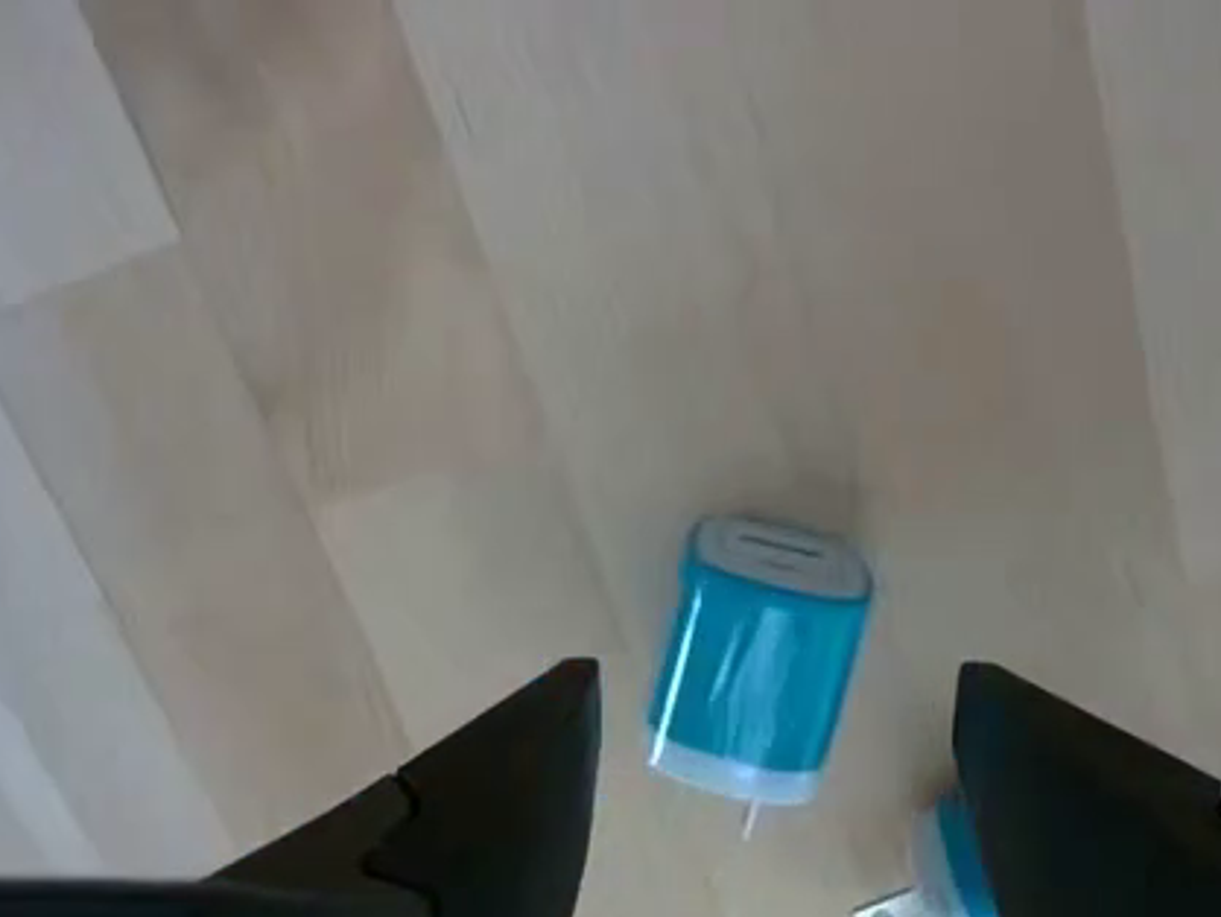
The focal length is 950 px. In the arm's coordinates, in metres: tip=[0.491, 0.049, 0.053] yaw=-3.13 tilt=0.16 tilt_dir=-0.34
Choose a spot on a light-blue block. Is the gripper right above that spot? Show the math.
Light-blue block: at (760, 658)
Where the gripper would land: (787, 604)
Gap right in the picture ≈ -0.004 m
Gap up in the picture ≈ -0.008 m
Picture right, in the arm's axes = (cos(yaw), sin(yaw)) = (cos(-3.13), sin(-3.13)) = (-1.000, -0.012)
Picture up, in the arm's axes = (-sin(yaw), cos(yaw)) = (0.012, -1.000)
Move = gap right × picture right + gap up × picture up = -0.004 × (-1.000, -0.012) + (-0.008) × (0.012, -1.000) = (0.004, 0.008) m
Target = tip + move = (0.491, 0.049) + (0.004, 0.008) = (0.495, 0.057) m
Distance to move = √(0.004² + 0.008²) = 0.009 m
Lined up (within 0.02 m)? 0.009 < 0.02, so yes
